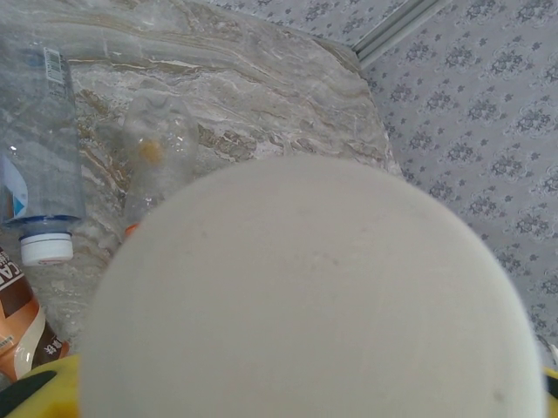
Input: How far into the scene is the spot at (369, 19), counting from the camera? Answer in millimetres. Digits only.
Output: 696
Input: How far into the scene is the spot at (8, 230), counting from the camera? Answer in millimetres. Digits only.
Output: 266
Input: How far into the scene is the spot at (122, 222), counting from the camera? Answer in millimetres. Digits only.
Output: 322
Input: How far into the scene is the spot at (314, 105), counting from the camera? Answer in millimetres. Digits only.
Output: 580
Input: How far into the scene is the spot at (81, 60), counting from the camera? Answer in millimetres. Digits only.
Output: 346
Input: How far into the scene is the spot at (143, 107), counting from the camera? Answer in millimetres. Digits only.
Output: 374
